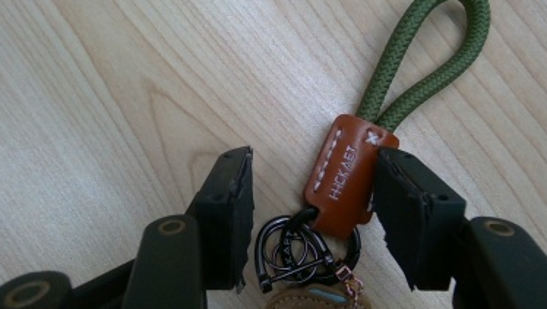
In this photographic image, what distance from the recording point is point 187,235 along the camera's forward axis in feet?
0.215

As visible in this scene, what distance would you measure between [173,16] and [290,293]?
104 millimetres

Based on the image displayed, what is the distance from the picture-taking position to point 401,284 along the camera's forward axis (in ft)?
0.369

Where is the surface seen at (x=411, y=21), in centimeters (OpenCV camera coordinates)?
(4.6, -4.4, 10.3)

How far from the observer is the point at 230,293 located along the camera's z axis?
11.2 cm

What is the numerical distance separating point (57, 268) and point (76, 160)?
3.8 cm

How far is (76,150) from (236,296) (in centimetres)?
7.7

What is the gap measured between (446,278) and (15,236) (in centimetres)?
13.5

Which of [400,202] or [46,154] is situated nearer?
[400,202]

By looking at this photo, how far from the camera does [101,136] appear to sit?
0.380ft

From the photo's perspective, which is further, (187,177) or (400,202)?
(187,177)

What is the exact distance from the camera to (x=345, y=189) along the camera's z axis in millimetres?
99

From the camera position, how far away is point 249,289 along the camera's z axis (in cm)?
11.2

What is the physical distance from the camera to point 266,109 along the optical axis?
0.117 m

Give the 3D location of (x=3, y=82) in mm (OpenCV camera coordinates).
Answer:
(-96, -26, 117)

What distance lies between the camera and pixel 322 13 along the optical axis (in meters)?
0.120

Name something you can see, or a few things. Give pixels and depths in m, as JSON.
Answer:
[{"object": "keychain", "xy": [351, 176], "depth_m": 0.098}]

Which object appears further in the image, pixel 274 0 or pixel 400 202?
pixel 274 0
